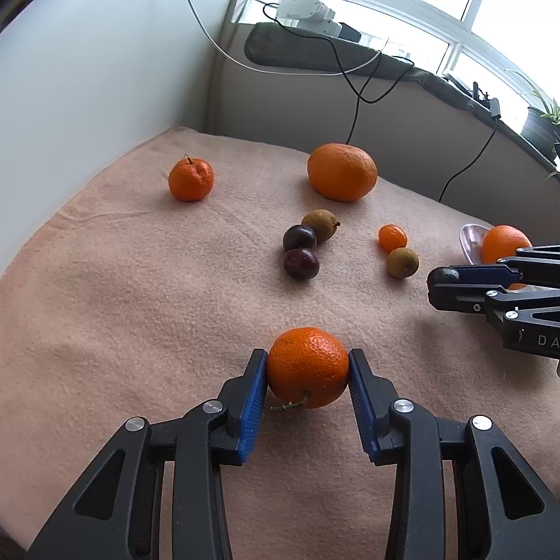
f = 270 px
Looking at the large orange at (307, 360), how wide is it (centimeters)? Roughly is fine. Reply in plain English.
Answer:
It measures about 3 cm.
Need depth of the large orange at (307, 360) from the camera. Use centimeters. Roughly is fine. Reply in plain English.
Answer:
10 cm or so.
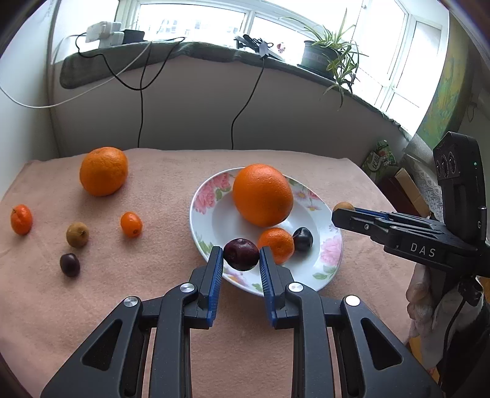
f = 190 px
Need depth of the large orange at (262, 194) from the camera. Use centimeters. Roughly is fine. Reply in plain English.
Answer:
19 cm or so.
